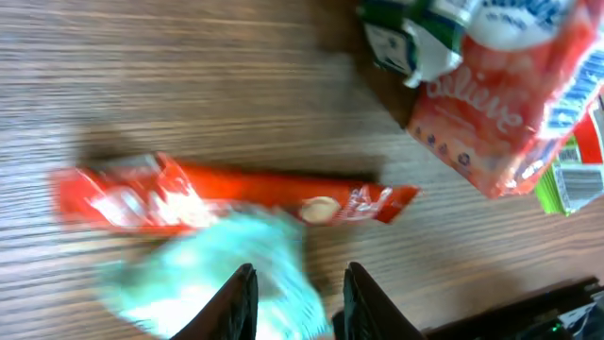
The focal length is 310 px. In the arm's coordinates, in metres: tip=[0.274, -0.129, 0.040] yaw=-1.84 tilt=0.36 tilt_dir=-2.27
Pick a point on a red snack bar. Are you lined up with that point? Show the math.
Red snack bar: at (236, 198)
Where the gripper would land: (265, 190)
Error right in the image ≈ -0.013 m
Error up in the image ≈ -0.003 m
Image right, in the arm's axes = (cos(yaw), sin(yaw)) = (cos(-1.84), sin(-1.84)) = (-0.266, -0.964)
Image up, in the arm's axes = (-sin(yaw), cos(yaw)) = (0.964, -0.266)
Move = error right * image right + error up * image up = -0.013 * (-0.266, -0.964) + (-0.003) * (0.964, -0.266) = (0.001, 0.013) m
New position = tip + move = (0.274, -0.129) + (0.001, 0.013) = (0.275, -0.116) m
Distance to move = sqrt(0.001^2 + 0.013^2) = 0.013 m
Lined up (within 0.02 m)? 0.013 < 0.02, so yes
